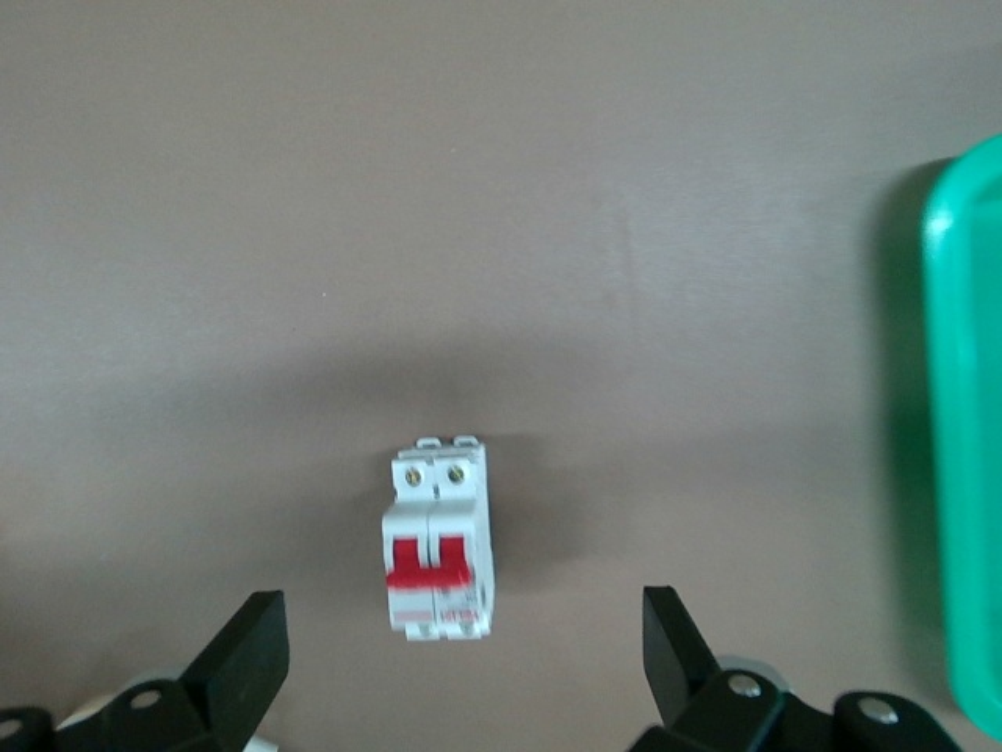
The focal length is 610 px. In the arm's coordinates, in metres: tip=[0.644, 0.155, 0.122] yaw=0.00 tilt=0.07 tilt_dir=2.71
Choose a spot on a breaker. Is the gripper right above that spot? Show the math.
Breaker: at (436, 524)
Going straight down, the gripper lands at: (494, 491)
Gap right in the picture ≈ -0.019 m
Gap up in the picture ≈ 0.000 m
Picture right, in the arm's axes = (cos(yaw), sin(yaw)) = (cos(0.00), sin(0.00)) = (1.000, 0.000)
Picture up, in the arm's axes = (-sin(yaw), cos(yaw)) = (0.000, 1.000)
Move = gap right × picture right + gap up × picture up = -0.019 × (1.000, 0.000) + 0.000 × (0.000, 1.000) = (-0.019, 0.000) m
Target = tip + move = (0.644, 0.155) + (-0.019, 0.000) = (0.625, 0.155) m
Distance to move = √((-0.019)² + 0.000²) = 0.019 m
Lined up (within 0.02 m)? 0.019 < 0.02, so yes
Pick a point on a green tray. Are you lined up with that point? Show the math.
Green tray: at (962, 220)
Going straight down, the gripper lands at: (494, 491)
Gap right in the picture ≈ 0.190 m
Gap up in the picture ≈ 0.115 m
Picture right, in the arm's axes = (cos(yaw), sin(yaw)) = (cos(0.00), sin(0.00)) = (1.000, 0.000)
Picture up, in the arm's axes = (-sin(yaw), cos(yaw)) = (0.000, 1.000)
Move = gap right × picture right + gap up × picture up = 0.190 × (1.000, 0.000) + 0.115 × (0.000, 1.000) = (0.190, 0.115) m
Target = tip + move = (0.644, 0.155) + (0.190, 0.115) = (0.834, 0.270) m
Distance to move = √(0.190² + 0.115²) = 0.222 m
Lined up (within 0.02 m)? 0.222 ≥ 0.02, so no
